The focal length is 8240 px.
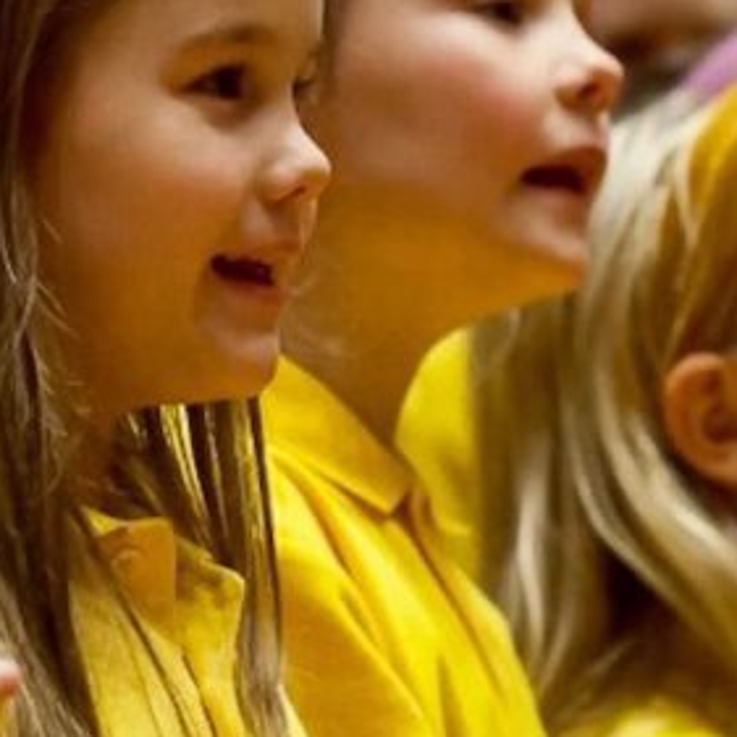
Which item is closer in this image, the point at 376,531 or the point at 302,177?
the point at 302,177

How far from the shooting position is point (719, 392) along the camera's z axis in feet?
16.4

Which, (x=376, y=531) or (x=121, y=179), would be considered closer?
(x=121, y=179)

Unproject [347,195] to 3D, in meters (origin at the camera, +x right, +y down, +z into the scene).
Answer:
(-0.01, -0.10, 4.53)

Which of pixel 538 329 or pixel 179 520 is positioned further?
pixel 538 329

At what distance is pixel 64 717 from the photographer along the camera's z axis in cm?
346

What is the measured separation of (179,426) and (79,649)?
0.43m

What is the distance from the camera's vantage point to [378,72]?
4530 mm

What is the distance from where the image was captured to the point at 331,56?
14.9 ft

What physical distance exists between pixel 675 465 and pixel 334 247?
1.68ft

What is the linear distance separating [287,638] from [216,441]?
10.3 inches

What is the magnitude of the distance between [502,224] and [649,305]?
54 centimetres

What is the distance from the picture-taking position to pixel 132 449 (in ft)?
12.8

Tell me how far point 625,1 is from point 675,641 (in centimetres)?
199

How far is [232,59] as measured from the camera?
3.73m

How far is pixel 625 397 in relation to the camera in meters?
4.98

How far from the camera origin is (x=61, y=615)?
3.54m

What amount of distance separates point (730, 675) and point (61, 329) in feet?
4.11

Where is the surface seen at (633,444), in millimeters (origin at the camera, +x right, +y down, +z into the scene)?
(159, 46, 4955)

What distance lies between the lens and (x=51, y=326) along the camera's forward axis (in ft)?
11.9

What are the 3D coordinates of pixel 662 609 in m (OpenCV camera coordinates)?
(0.18, 0.14, 4.92)
